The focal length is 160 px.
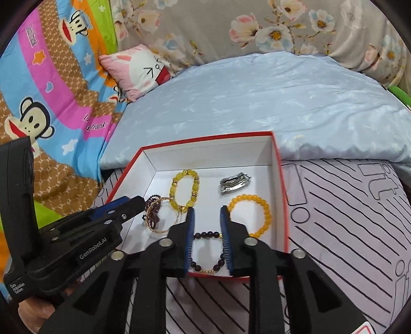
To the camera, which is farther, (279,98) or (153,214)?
(279,98)

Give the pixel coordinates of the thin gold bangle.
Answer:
[159,230]

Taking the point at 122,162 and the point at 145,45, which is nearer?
the point at 122,162

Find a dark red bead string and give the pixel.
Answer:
[154,210]

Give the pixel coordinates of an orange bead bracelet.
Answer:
(264, 208)

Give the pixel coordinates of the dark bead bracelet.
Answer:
(206, 235)

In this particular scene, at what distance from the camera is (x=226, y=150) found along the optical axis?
0.244 meters

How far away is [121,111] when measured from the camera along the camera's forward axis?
59.0 centimetres

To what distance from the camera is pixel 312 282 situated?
0.045 m

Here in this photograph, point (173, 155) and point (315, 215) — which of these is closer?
point (315, 215)

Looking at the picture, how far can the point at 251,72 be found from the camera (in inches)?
22.03

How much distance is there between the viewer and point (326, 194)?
17.7cm

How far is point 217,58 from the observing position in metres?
0.784

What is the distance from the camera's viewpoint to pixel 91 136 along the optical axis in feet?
1.361

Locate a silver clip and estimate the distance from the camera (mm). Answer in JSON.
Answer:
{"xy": [234, 184], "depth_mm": 230}

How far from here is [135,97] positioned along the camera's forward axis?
0.692m

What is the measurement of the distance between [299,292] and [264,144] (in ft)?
0.674

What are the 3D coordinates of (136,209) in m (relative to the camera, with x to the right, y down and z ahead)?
(-0.076, 0.039, 0.157)

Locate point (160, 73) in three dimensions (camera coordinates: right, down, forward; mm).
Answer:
(-266, -583, 774)

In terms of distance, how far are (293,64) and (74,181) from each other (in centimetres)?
98.1

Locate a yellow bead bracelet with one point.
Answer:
(177, 185)

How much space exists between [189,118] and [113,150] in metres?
0.218

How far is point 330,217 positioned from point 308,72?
62.5 centimetres
